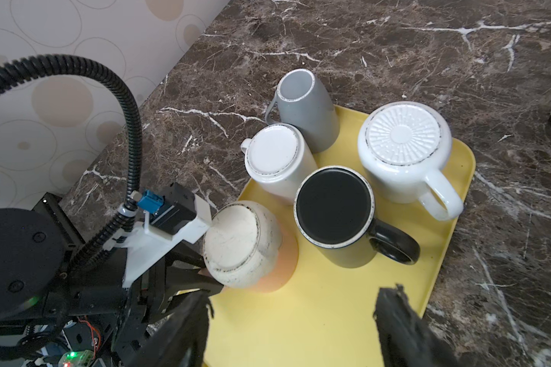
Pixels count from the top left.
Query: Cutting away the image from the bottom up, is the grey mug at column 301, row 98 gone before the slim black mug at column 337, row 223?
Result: no
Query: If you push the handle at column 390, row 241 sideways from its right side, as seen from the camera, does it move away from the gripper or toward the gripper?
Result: toward the gripper
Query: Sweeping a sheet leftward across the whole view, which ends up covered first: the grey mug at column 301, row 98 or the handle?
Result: the handle
